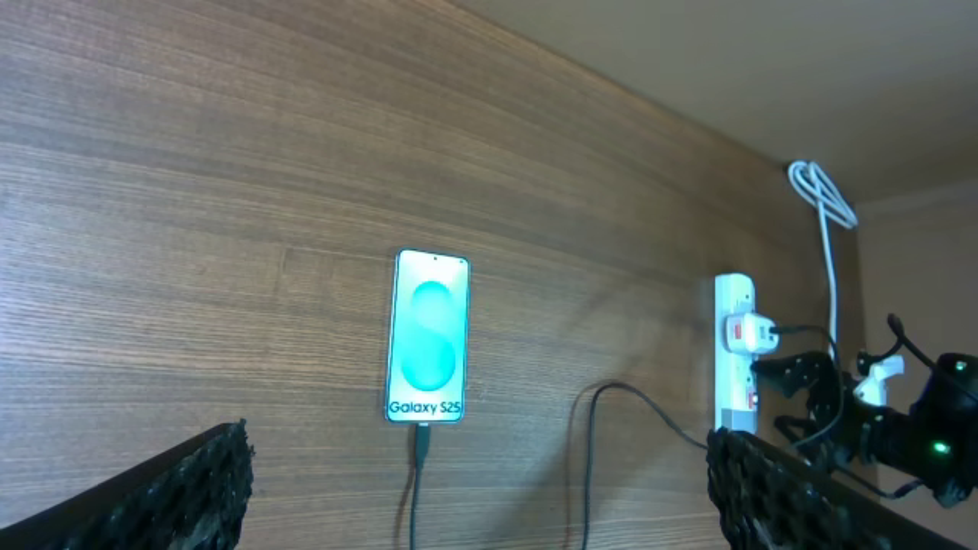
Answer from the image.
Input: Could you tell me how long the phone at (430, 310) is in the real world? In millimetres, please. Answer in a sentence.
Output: The true length of the phone at (430, 310), not its pixel size, is 144 millimetres.
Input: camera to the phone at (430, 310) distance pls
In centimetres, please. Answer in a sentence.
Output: The phone at (430, 310) is at a depth of 43.3 centimetres.
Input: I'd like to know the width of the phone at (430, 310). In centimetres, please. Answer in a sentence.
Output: To grasp the phone at (430, 310), the gripper must open about 6.9 centimetres.
